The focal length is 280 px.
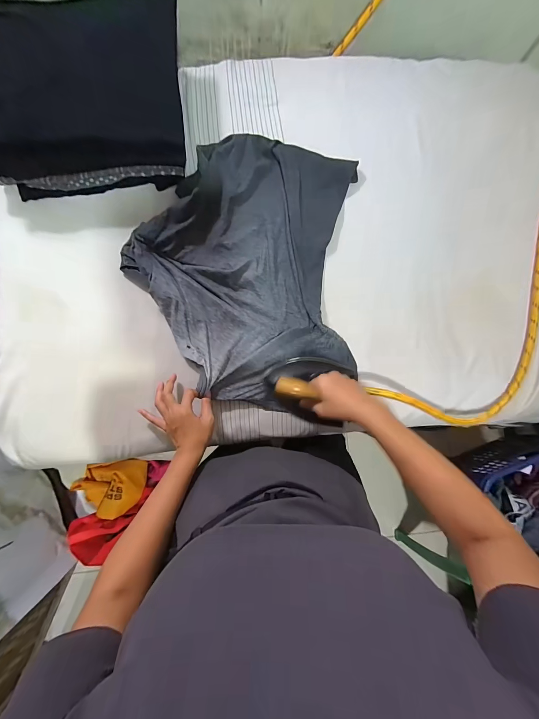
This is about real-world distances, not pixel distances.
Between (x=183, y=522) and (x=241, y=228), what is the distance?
54.6 cm

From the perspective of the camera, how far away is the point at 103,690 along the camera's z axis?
6.60 inches

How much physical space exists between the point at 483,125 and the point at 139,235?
0.713 m

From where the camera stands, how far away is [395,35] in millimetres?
640

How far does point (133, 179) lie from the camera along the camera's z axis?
555 mm

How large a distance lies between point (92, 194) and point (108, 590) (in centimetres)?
67.8

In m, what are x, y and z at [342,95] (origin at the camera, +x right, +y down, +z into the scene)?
(0.154, -0.561, 0.600)

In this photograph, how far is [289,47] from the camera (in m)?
0.669

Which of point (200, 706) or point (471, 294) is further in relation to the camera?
point (471, 294)

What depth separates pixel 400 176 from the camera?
644 millimetres

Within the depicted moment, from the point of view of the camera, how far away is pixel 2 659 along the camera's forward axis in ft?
2.306

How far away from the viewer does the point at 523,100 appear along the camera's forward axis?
0.553 meters

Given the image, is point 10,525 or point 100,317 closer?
point 100,317

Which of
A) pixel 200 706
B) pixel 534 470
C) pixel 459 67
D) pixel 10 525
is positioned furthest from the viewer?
pixel 10 525

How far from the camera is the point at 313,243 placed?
1.920ft

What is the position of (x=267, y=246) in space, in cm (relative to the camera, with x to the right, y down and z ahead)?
(-0.5, -23.2, 58.1)

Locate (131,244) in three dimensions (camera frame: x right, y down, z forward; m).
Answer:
(-0.276, -0.230, 0.563)

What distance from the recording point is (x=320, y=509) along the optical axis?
356 mm

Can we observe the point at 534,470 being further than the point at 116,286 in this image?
Yes

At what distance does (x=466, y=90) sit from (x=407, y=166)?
0.145m

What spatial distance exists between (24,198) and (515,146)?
0.982 meters

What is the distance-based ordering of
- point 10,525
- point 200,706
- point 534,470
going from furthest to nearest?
point 10,525 → point 534,470 → point 200,706

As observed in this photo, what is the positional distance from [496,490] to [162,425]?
76.6 centimetres
